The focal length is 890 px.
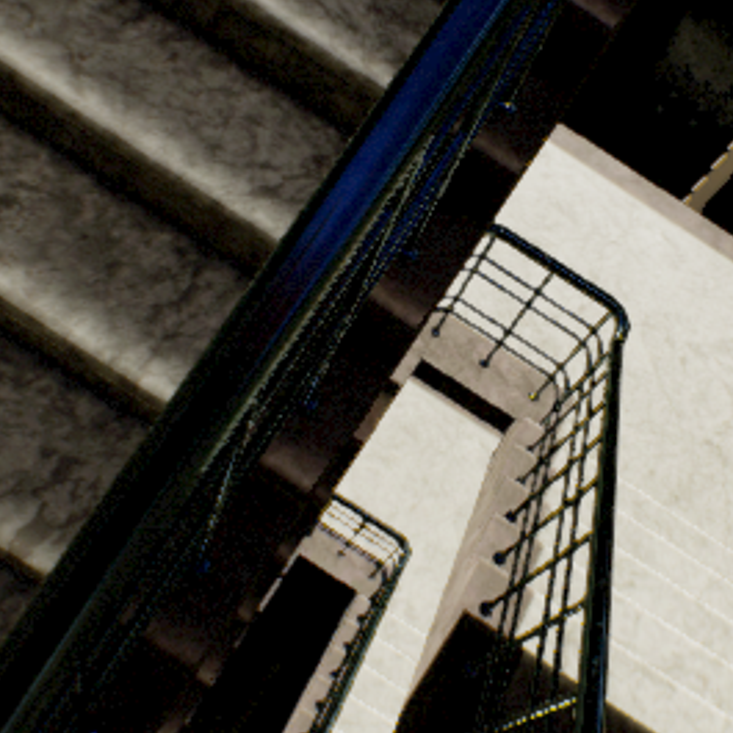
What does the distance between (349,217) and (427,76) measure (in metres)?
0.16

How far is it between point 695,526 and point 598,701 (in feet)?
9.51

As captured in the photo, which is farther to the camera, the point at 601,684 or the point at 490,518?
the point at 490,518

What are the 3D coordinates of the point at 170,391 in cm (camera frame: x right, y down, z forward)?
(-33, 4, 161)

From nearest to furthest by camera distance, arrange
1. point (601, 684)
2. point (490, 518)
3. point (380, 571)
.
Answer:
point (601, 684) → point (490, 518) → point (380, 571)

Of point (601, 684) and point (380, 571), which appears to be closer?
point (601, 684)

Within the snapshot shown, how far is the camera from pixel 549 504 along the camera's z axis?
152 inches

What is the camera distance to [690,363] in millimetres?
5099

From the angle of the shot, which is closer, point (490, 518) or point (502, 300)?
point (490, 518)

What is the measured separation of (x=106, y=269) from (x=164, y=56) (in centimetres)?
43

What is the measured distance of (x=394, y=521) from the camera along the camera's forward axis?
26.3 ft

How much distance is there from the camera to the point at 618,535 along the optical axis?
13.3 ft

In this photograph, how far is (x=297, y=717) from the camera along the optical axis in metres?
6.28

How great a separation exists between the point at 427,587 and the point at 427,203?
671 centimetres

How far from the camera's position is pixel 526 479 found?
4.09 m

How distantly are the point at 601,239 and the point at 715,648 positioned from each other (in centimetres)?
261

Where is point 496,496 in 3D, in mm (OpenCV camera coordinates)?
(582, 549, 3824)

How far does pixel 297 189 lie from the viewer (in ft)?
5.45

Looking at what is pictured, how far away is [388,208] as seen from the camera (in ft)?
3.73

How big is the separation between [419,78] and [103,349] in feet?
3.15

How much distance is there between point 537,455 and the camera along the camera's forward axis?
437 cm

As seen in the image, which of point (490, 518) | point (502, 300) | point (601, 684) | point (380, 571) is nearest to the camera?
point (601, 684)

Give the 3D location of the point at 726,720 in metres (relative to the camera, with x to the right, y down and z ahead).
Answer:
(1.34, 1.30, 3.23)
